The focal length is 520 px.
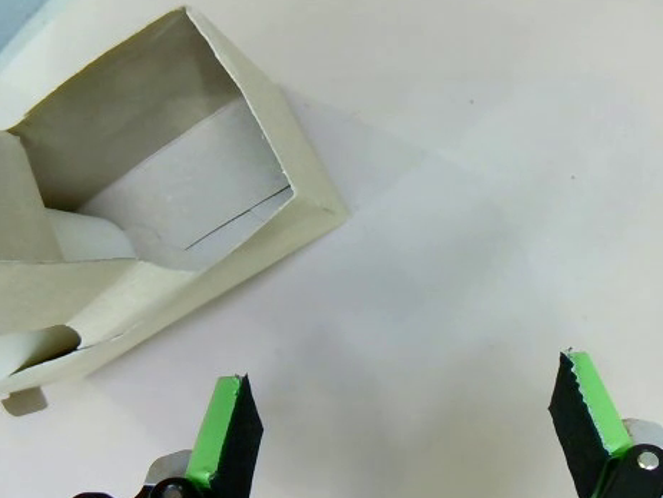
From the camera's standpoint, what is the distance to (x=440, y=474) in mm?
228

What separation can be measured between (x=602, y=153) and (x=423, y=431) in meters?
0.157

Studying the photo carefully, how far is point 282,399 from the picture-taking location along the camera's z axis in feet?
0.811

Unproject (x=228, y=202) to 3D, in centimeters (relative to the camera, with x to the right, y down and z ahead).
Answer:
(-5.2, -2.3, 26.0)

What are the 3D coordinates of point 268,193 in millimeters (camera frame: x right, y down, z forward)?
(-31, -27, 255)

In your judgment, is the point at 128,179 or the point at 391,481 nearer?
the point at 391,481

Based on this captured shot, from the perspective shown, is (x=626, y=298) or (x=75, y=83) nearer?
(x=75, y=83)

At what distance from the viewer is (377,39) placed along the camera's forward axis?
248 millimetres

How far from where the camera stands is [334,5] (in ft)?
0.836

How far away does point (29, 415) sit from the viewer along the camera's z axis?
0.931 ft

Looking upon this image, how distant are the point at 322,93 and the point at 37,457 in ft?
0.932

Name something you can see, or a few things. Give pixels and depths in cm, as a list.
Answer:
- carrier (133, 226): 27.1 cm

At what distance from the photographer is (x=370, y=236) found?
0.243 meters

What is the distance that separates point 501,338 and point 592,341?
4.3 cm

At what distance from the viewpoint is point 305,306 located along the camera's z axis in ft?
0.812

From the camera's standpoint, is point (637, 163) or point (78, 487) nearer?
point (637, 163)

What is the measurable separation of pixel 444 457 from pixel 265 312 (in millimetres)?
111

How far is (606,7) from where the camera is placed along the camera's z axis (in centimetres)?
22.3
